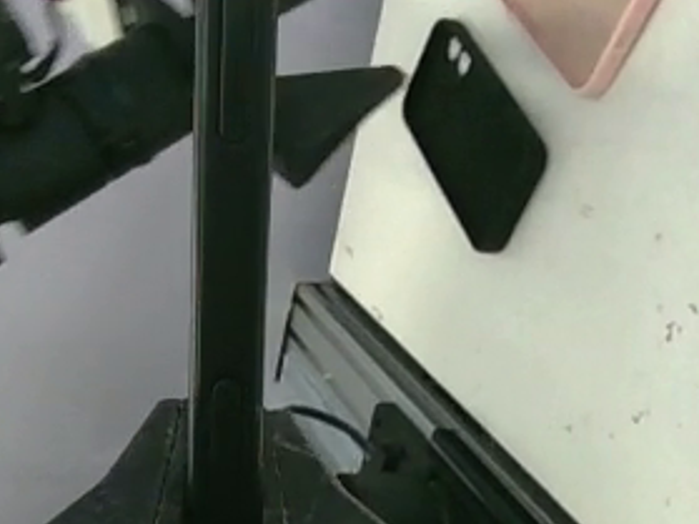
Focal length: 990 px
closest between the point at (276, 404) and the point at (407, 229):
point at (407, 229)
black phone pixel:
(231, 78)
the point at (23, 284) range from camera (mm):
744
